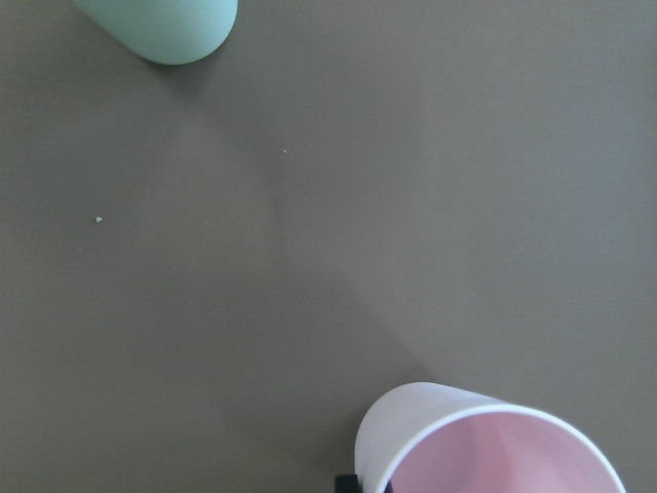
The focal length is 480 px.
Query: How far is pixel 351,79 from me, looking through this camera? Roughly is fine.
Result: 221 mm.
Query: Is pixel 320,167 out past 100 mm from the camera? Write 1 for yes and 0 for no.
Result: 1
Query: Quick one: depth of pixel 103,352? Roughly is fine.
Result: 209 mm.
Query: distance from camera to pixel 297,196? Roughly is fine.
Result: 217 mm.
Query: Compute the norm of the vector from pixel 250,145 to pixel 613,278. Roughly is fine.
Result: 180 mm.
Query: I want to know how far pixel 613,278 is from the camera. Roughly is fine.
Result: 225 mm.
